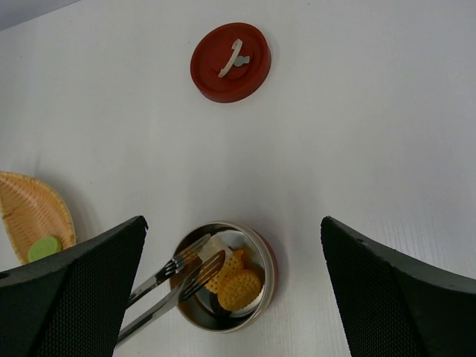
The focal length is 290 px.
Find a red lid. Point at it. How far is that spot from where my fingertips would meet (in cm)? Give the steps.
Where the fingertips would meet: pixel (230, 220), depth ≈ 14.9 cm
Red lid: pixel (213, 52), depth ≈ 41.0 cm
Ahead = object depth - fingertip depth = 41.0 - 14.9 = 26.1 cm
Right of the fingertips ≈ -3.0 cm
Down from the fingertips ≈ -20.2 cm
Straight-line distance = √(ahead² + right² + down²) = √(26.1² + (-3.0)² + (-20.2)²) = 33.1 cm
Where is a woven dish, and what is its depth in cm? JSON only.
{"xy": [35, 213], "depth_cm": 46.5}
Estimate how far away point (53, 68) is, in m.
0.547
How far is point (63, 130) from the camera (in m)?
0.498
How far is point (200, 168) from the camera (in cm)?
39.3
